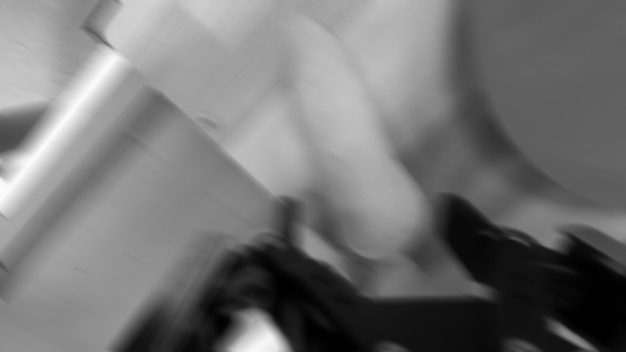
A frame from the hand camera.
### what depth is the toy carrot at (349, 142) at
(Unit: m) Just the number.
0.142

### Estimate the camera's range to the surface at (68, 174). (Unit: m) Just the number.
0.248

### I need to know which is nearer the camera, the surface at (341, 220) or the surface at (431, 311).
surface at (431, 311)

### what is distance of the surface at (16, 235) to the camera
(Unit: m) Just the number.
0.261

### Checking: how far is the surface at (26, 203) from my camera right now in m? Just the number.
0.226

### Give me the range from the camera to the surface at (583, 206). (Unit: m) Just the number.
0.176

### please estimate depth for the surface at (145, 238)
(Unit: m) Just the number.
0.302

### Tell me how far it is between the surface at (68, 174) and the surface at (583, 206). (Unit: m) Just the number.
0.310

